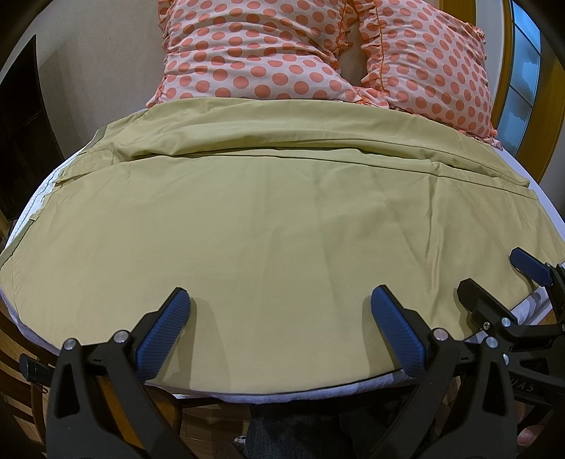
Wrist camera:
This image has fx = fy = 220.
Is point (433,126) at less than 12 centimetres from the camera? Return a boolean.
False
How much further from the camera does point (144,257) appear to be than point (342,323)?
2.7 centimetres.
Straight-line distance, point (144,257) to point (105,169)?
17.9 centimetres.
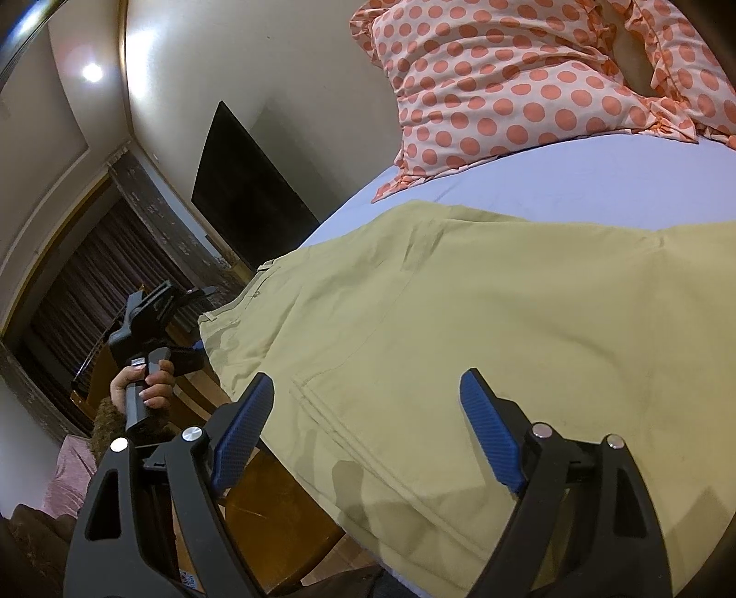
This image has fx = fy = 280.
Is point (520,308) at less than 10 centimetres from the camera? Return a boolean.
False
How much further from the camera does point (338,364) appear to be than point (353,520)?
9.3 centimetres.
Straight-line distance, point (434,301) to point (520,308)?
6.4 centimetres.
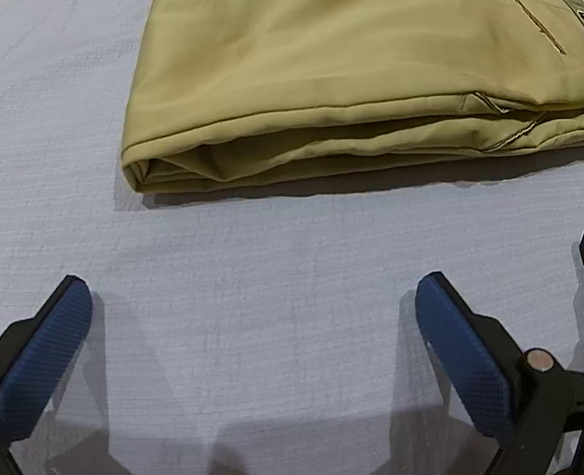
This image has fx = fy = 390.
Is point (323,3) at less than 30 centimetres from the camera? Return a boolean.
True
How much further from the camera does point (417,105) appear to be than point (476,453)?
2.5 centimetres.
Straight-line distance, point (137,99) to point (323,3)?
11.6 centimetres.
